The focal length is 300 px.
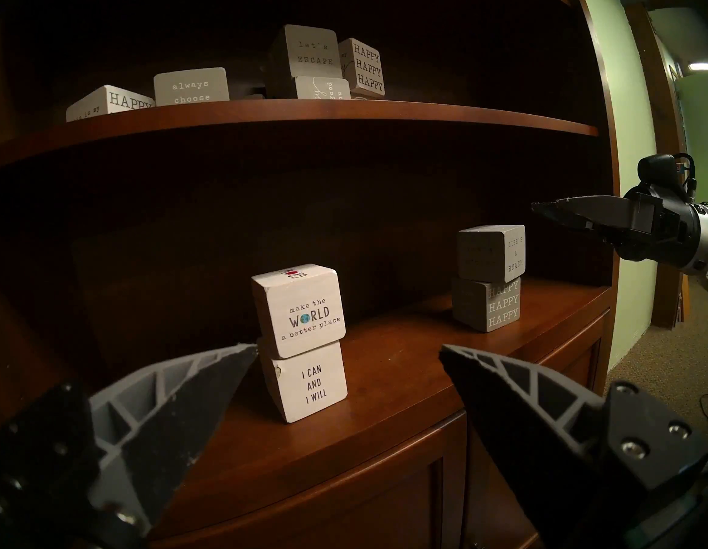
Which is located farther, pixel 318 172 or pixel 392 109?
pixel 318 172

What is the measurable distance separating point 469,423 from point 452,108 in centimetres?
36.1

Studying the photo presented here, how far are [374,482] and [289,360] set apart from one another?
155mm

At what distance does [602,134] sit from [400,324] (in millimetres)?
481

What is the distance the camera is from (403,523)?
335mm

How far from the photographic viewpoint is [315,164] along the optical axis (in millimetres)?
479

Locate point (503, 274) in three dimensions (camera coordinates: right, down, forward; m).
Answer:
(0.211, 0.001, 0.406)

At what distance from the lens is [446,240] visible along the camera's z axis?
0.681 metres

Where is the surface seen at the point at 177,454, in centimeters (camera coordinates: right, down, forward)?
(-4.7, 4.8, 6.9)

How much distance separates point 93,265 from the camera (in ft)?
1.263

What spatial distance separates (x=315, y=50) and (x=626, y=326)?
6.566 feet

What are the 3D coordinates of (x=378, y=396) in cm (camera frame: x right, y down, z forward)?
(2.8, 13.8, 33.0)

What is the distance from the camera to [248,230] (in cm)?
48.5

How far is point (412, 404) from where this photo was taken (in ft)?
1.011

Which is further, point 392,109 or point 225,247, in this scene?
point 225,247

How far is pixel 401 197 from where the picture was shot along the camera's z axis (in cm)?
60.8

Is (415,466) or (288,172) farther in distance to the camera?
(288,172)

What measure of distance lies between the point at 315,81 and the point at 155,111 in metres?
0.232

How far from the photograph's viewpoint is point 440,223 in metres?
0.664

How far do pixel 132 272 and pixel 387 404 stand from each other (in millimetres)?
415

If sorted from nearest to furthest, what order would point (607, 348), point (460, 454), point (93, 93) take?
point (93, 93) < point (460, 454) < point (607, 348)

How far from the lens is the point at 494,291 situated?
0.427 meters

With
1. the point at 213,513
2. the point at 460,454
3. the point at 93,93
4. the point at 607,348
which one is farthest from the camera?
the point at 607,348
